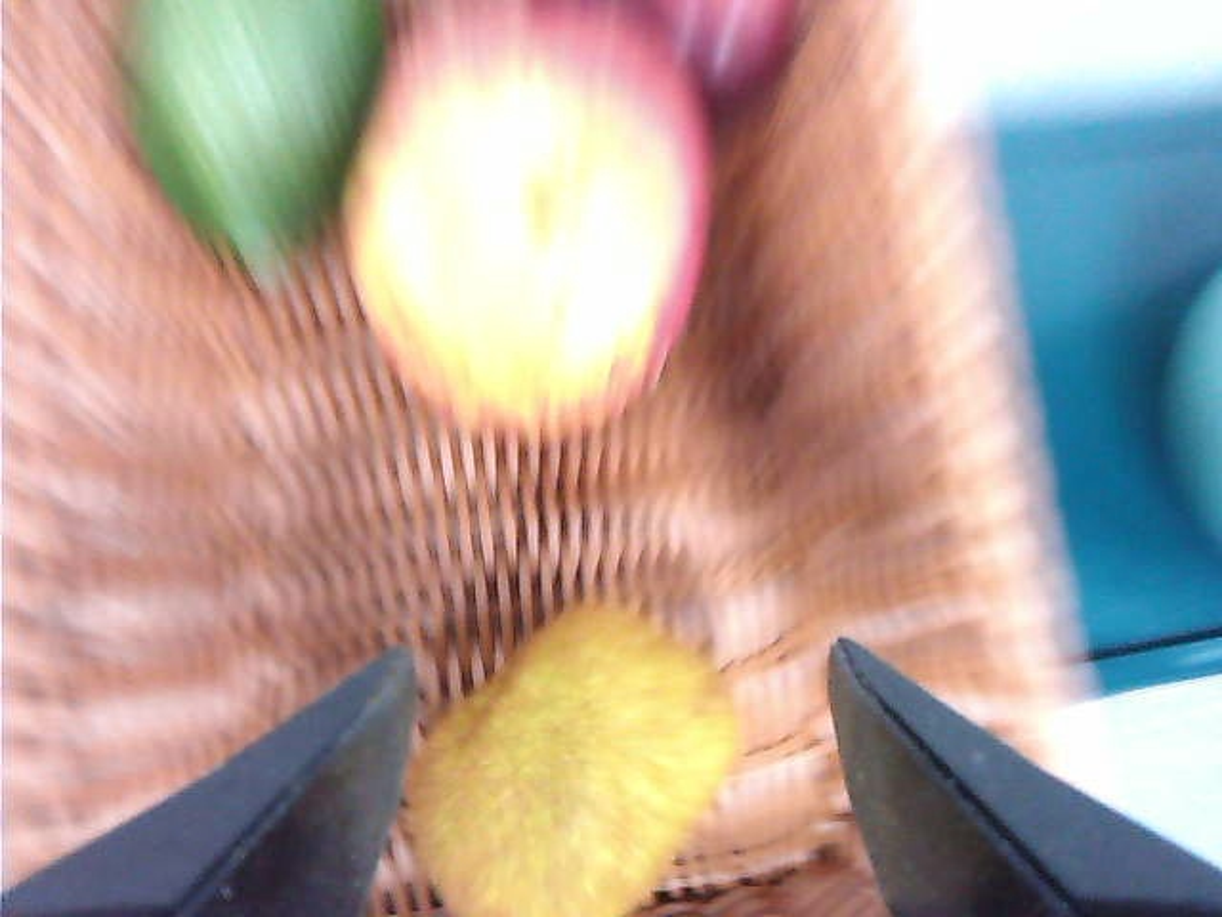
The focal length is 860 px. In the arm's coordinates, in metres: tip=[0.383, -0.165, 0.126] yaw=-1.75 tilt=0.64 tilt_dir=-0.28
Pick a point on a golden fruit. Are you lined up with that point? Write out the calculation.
Golden fruit: at (575, 767)
Where the gripper would land if lowered vertically: (613, 678)
Error right in the picture ≈ -0.007 m
Error up in the picture ≈ -0.016 m
Picture right, in the arm's axes = (cos(yaw), sin(yaw)) = (cos(-1.75), sin(-1.75)) = (-0.178, -0.984)
Picture up, in the arm's axes = (-sin(yaw), cos(yaw)) = (0.984, -0.178)
Move = error right * picture right + error up * picture up = -0.007 * (-0.178, -0.984) + (-0.016) * (0.984, -0.178) = (-0.014, 0.010) m
Target = tip + move = (0.383, -0.165) + (-0.014, 0.010) = (0.369, -0.155) m
Distance to move = sqrt((-0.014)^2 + 0.010^2) = 0.017 m
Lined up (within 0.02 m)? 0.017 < 0.02, so yes
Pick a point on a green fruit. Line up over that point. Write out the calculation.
Green fruit: at (251, 106)
Where the gripper would land if lowered vertically: (613, 678)
Error right in the picture ≈ -0.074 m
Error up in the picture ≈ 0.114 m
Picture right, in the arm's axes = (cos(yaw), sin(yaw)) = (cos(-1.75), sin(-1.75)) = (-0.178, -0.984)
Picture up, in the arm's axes = (-sin(yaw), cos(yaw)) = (0.984, -0.178)
Move = error right * picture right + error up * picture up = -0.074 * (-0.178, -0.984) + 0.114 * (0.984, -0.178) = (0.125, 0.053) m
Target = tip + move = (0.383, -0.165) + (0.125, 0.053) = (0.508, -0.112) m
Distance to move = sqrt(0.125^2 + 0.053^2) = 0.136 m
Already lined up (within 0.02 m)? 0.136 >= 0.02, so no
